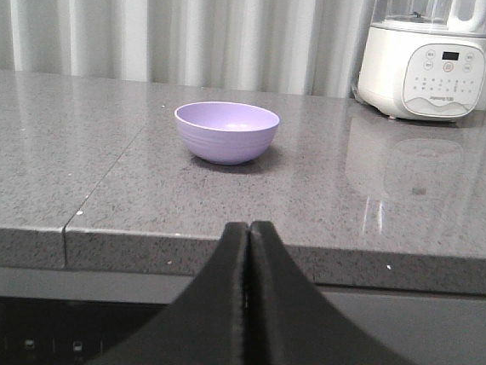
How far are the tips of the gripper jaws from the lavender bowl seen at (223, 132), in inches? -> About 14.1 inches from the lavender bowl seen at (223, 132).
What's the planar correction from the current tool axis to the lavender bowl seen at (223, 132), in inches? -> To line the gripper up with the lavender bowl seen at (223, 132) in its own frame, it should move 1.1 inches to the left and 3.3 inches down.
